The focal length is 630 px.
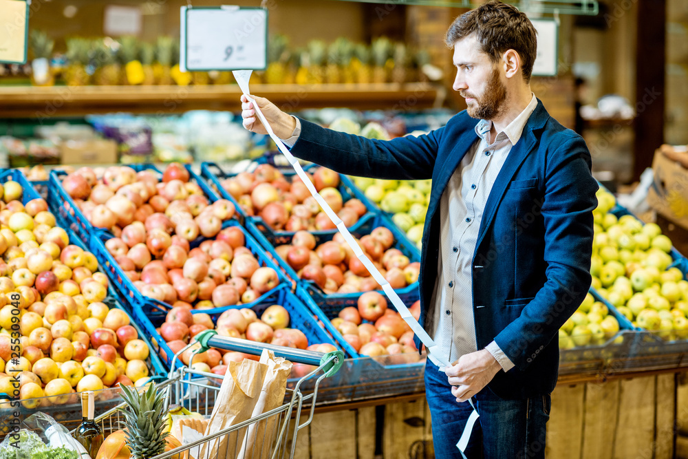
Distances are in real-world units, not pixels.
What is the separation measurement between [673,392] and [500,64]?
74.2 inches

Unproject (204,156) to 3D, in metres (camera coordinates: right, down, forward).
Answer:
(-1.22, -0.64, 5.46)

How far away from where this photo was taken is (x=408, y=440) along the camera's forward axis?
2.27 m

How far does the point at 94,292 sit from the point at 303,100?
3.60 metres

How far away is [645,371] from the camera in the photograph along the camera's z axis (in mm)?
2518

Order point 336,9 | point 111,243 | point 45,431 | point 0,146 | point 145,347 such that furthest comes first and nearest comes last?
point 336,9, point 0,146, point 111,243, point 145,347, point 45,431

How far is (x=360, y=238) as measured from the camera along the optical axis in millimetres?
2949

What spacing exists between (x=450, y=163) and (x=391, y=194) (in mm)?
1486

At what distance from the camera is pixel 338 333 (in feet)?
7.40

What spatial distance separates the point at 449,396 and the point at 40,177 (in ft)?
7.12

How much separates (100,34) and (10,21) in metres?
3.49

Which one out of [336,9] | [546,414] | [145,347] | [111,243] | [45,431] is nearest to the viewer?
[45,431]

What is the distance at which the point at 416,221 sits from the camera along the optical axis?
3057 millimetres

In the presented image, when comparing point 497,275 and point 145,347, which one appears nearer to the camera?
point 497,275

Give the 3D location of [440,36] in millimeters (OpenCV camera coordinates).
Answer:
(917, -1828, 5934)

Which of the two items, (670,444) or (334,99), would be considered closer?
(670,444)

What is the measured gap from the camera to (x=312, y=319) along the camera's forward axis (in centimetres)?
233

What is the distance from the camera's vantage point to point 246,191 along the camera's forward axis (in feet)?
9.87

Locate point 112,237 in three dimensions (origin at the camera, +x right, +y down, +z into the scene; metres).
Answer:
(-0.96, 0.03, 2.58)

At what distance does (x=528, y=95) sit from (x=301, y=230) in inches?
59.5

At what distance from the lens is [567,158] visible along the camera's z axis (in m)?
1.44

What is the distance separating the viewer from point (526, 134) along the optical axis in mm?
1532

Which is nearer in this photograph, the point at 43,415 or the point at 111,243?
the point at 43,415
